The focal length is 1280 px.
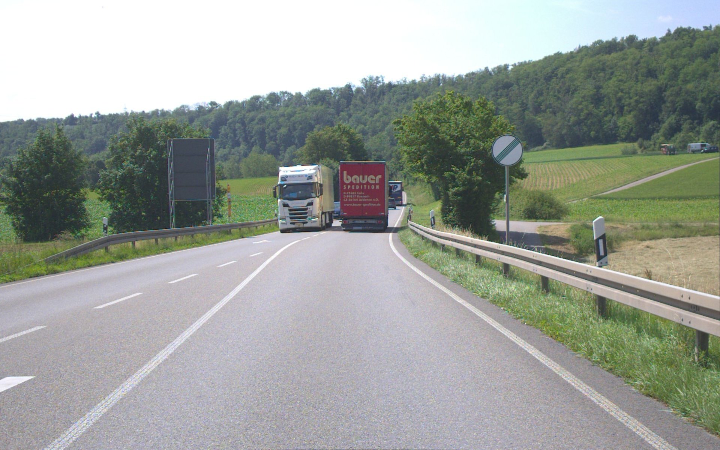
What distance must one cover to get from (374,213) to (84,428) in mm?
61945

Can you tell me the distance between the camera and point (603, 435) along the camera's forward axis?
331 inches

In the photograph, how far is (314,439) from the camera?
825 cm

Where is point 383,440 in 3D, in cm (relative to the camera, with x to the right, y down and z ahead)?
(16, 140, 821)

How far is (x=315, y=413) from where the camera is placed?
9.22 m

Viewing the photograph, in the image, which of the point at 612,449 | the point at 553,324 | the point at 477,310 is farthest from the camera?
the point at 477,310

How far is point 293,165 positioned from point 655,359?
2723 inches

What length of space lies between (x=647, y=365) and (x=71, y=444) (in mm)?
5250

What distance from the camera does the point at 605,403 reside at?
967 cm

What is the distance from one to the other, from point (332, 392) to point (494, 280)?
1156 centimetres

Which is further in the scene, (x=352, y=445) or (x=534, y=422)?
(x=534, y=422)

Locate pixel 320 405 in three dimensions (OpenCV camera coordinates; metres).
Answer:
(-0.28, 1.37, 9.56)

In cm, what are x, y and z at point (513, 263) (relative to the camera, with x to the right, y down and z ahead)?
(274, 75, 2250)

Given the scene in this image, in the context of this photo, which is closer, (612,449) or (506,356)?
(612,449)

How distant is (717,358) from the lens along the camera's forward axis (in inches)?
409

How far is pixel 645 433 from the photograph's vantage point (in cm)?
841

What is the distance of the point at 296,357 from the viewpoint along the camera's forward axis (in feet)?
41.1

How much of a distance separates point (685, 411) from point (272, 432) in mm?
2998

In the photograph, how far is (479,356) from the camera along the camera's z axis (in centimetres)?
1255

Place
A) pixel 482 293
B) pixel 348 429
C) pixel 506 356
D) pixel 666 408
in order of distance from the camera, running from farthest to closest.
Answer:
pixel 482 293
pixel 506 356
pixel 666 408
pixel 348 429

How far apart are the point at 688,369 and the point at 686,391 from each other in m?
0.73

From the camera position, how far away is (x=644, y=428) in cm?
863

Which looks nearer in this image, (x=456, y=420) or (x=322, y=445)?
(x=322, y=445)
